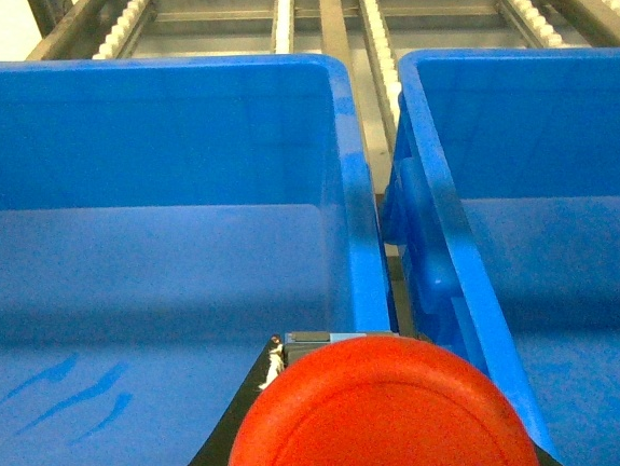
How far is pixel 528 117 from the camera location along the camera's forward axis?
1.259ft

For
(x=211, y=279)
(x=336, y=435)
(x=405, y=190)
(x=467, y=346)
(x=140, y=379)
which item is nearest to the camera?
(x=336, y=435)

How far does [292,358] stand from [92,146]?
0.379 metres

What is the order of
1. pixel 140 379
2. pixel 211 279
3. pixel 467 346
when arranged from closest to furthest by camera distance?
pixel 467 346
pixel 140 379
pixel 211 279

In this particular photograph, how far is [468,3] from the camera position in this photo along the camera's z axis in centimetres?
92.5

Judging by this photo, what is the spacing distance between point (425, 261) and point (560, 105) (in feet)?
0.789

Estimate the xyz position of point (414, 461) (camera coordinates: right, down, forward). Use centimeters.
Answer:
(1.5, 3.2, 6.0)

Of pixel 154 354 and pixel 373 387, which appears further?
pixel 154 354

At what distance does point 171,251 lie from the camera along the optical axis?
416mm

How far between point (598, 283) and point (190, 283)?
14.75 inches

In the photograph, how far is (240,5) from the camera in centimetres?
91.6

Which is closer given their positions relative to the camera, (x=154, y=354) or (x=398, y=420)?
(x=398, y=420)

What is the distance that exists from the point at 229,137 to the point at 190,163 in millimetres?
50

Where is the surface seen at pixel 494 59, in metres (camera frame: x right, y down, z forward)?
(0.144, -0.136, 0.346)

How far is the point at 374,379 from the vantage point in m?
0.066

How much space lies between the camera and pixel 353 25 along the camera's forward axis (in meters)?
0.888

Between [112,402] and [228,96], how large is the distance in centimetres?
25.5

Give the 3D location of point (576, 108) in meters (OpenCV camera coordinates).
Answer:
(0.230, -0.108, 0.380)

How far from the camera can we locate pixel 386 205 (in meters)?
0.352

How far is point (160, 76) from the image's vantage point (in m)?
0.342

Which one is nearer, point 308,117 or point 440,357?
point 440,357

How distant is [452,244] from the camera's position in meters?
0.218

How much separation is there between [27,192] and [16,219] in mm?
33
